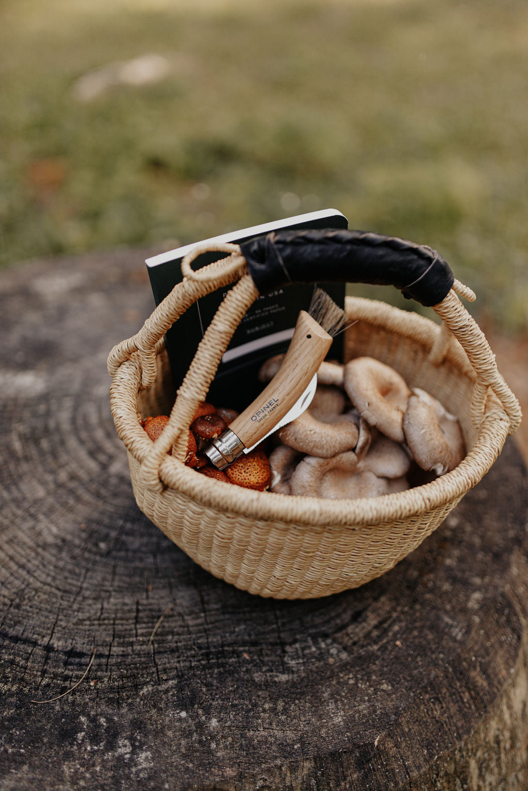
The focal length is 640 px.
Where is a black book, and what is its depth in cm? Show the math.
Location: (254, 324)
Edge pixels: (175, 386), (341, 213)
Apparent size = sqrt((341 - 175)^2 + (386 - 213)^2) = 240 px
Physical size: about 19.4 cm
Depth = focal length * physical size / apparent size = 640 * 19.4 / 240 = 51.7 cm
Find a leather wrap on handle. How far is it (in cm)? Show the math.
Location: (347, 262)
Edge pixels: (242, 250), (452, 274)
Apparent size = sqrt((452 - 242)^2 + (274 - 250)^2) = 211 px
Physical size: about 12.7 cm
Depth = focal length * physical size / apparent size = 640 * 12.7 / 211 = 38.5 cm
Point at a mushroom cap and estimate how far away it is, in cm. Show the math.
Location: (337, 479)
Edge pixels: (292, 475), (400, 489)
Apparent size = sqrt((400 - 292)^2 + (489 - 475)^2) = 109 px
Physical size: about 8.0 cm
Depth = focal length * physical size / apparent size = 640 * 8.0 / 109 = 47.0 cm
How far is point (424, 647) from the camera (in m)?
0.474
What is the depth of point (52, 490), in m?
0.566
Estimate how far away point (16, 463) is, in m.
0.587
